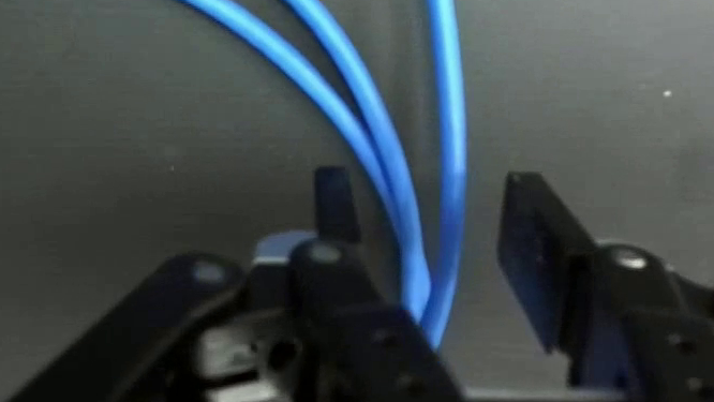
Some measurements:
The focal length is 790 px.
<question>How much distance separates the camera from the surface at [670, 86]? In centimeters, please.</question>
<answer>20.1</answer>
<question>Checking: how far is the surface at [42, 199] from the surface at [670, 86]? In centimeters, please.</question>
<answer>16.8</answer>
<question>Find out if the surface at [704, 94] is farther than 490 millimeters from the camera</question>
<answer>no</answer>
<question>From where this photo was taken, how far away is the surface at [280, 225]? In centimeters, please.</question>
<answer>21.4</answer>
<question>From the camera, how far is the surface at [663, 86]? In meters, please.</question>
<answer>0.201</answer>
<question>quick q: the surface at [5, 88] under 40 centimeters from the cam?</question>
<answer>yes</answer>
